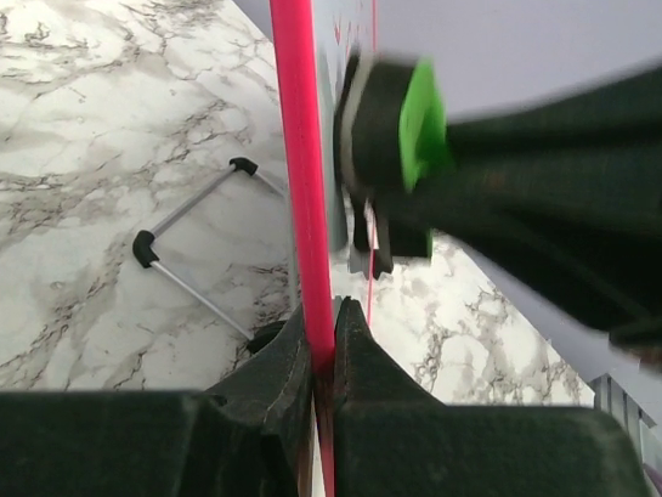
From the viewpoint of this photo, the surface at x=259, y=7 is 633 millimeters away.
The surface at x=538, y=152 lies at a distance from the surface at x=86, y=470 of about 105 millimeters.
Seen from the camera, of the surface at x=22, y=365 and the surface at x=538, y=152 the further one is the surface at x=22, y=365.
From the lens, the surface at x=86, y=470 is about 32 millimeters away.
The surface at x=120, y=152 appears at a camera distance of 350 millimeters.
